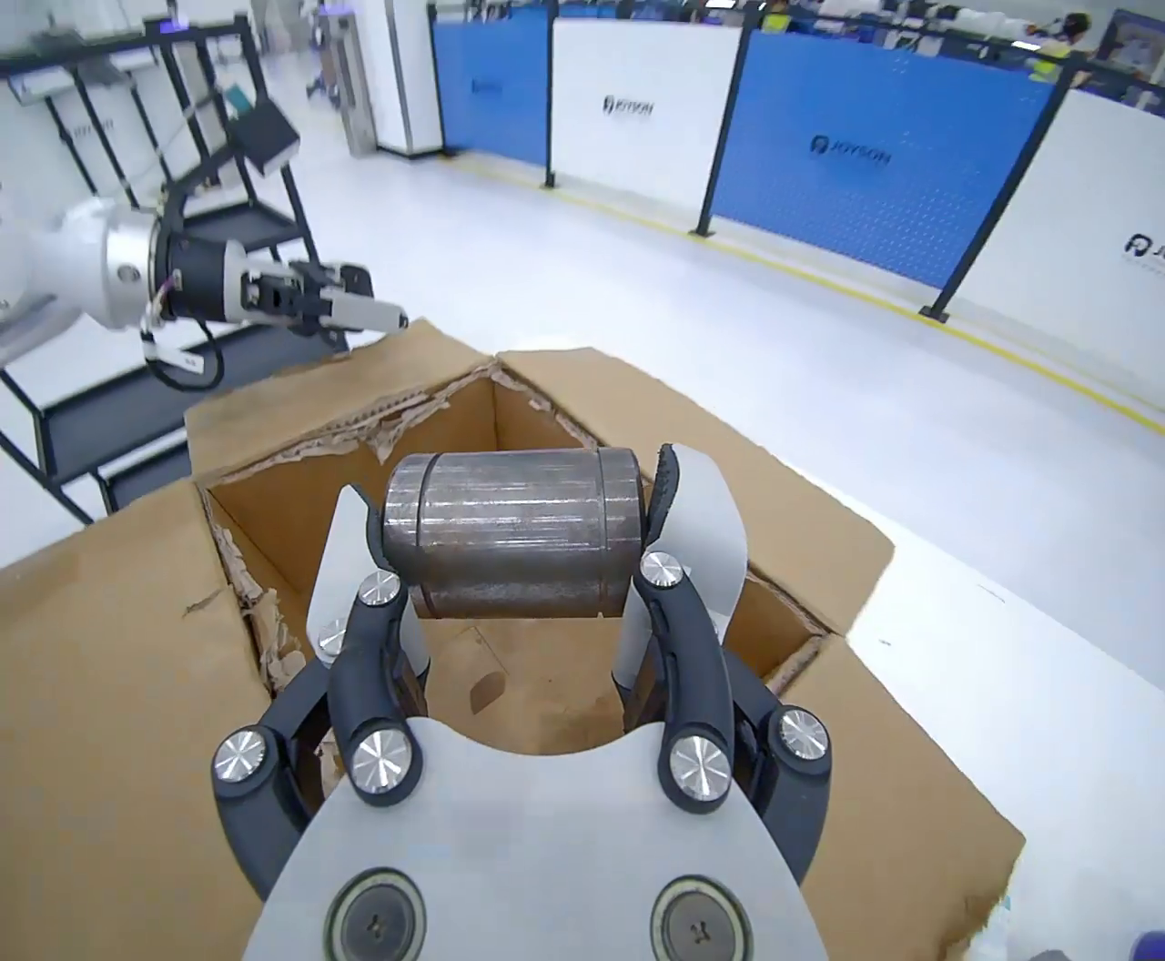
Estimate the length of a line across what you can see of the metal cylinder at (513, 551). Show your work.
True size ≈ 4.4 cm
Opposite edges: (512, 452), (515, 617)
Apparent size = √((515 − 512)² + (617 − 452)²) = 165 px
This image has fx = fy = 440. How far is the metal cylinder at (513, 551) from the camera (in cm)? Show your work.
Depth = focal length × true size ÷ apparent size = 440 × 4.4 ÷ 165 = 11.7 cm
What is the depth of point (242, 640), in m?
0.203
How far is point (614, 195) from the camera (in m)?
3.202
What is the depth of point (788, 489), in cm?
28.2
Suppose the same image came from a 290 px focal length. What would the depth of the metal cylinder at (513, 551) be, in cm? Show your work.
Depth = focal length × true size ÷ apparent size = 290 × 4.4 ÷ 165 = 7.7 cm
